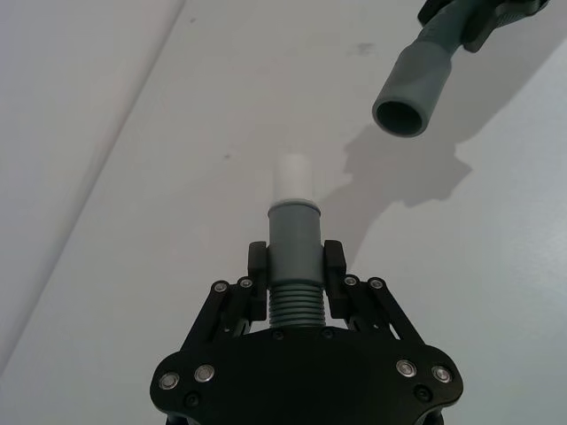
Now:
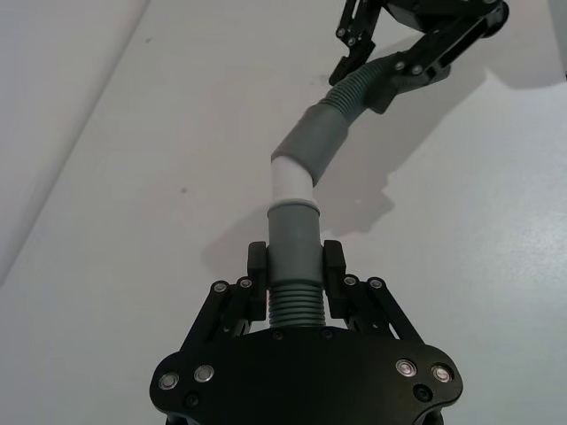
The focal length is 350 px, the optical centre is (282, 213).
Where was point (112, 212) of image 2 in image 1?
[158, 181]
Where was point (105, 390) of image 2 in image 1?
[155, 338]
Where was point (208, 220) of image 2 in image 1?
[248, 186]
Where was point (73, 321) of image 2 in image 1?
[125, 278]
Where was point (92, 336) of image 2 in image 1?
[143, 291]
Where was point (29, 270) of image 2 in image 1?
[86, 234]
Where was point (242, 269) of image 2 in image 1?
hidden
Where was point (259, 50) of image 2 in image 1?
[296, 24]
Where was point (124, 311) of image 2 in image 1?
[171, 269]
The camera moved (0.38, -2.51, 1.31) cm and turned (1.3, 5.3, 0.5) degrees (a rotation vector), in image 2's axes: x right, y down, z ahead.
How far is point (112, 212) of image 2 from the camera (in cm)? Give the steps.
Match in image 1: (158, 181)
Lens distortion: small
Without the rotation = (158, 181) rotated by (-1.3, -5.3, -0.5) degrees = (120, 189)
Shift in y = 189 − 212 = -23 px
Pixels from centre = 189 − 213 = -24 px
Depth = (focal length × move down − pixels from centre × move ahead) / shift = (350 × (-2.51) − (-24) × 1.31) / (-23) = (-878.5 − (-31.44)) / (-23) = -847.06 / (-23) = 36.8 cm
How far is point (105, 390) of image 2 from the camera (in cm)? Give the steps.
Match in image 1: (155, 338)
Lens distortion: small
Without the rotation = (155, 338) rotated by (-1.3, -5.3, -0.5) degrees = (117, 353)
Shift in y = 353 − 390 = -37 px
Pixels from centre = 353 − 213 = 140 px
Depth = (focal length × move down − pixels from centre × move ahead) / shift = (350 × (-2.51) − 140 × 1.31) / (-37) = (-878.5 − 183.4) / (-37) = -1061.9 / (-37) = 28.7 cm
